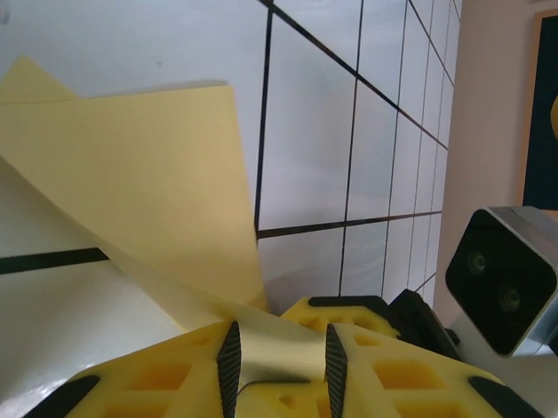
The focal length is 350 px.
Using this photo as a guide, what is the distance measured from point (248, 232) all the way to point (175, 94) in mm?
64

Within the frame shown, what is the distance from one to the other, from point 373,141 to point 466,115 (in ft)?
1.40

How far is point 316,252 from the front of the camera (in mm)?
209

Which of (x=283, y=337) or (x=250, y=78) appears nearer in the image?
(x=283, y=337)

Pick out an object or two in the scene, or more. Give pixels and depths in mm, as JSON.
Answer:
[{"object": "paper", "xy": [147, 172], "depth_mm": 108}]

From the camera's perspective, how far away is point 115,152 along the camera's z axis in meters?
0.10

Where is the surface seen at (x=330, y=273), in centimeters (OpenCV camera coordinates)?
(3.4, 4.2, 22.9)

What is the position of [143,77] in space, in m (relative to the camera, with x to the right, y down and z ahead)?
(-0.040, -0.039, 0.104)

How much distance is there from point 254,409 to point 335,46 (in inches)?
7.43

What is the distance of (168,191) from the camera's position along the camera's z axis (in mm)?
115

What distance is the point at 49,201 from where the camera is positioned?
86 mm

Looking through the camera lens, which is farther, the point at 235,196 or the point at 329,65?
the point at 329,65

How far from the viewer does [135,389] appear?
6.4 centimetres

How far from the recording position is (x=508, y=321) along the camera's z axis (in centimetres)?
12.2

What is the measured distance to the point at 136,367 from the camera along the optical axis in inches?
2.69

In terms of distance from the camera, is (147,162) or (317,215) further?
(317,215)

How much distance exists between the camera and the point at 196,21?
11.9cm

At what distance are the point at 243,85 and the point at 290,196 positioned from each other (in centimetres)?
6.1
